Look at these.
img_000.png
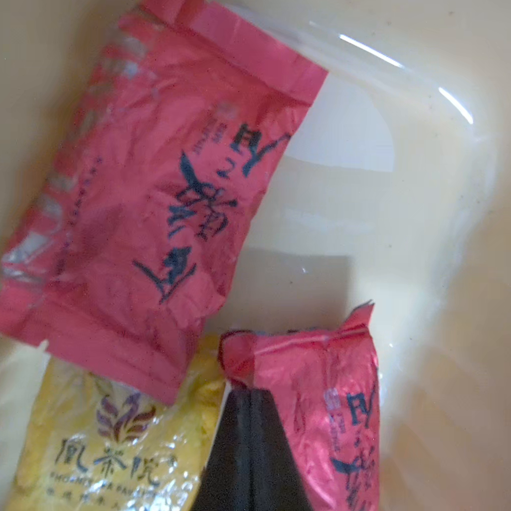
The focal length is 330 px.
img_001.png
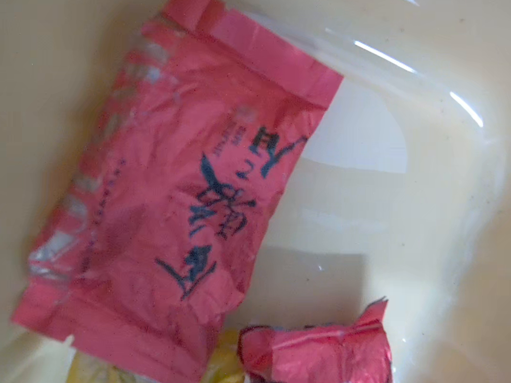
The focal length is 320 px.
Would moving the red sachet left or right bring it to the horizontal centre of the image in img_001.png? right
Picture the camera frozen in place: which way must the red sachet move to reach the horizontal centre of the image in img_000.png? right
